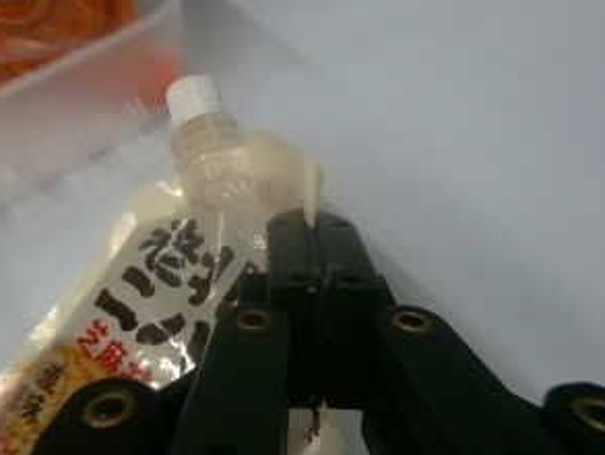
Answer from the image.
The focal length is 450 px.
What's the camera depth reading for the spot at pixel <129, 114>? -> around 181 millimeters
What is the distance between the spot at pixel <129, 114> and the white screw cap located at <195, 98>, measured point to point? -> around 59 millimeters
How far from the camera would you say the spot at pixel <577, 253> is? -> around 162 millimeters
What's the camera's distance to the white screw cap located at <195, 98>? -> around 137 millimeters
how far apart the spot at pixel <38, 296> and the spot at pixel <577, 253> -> around 190 millimeters
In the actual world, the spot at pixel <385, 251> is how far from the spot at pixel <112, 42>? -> around 120 millimeters
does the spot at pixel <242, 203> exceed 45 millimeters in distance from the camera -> yes
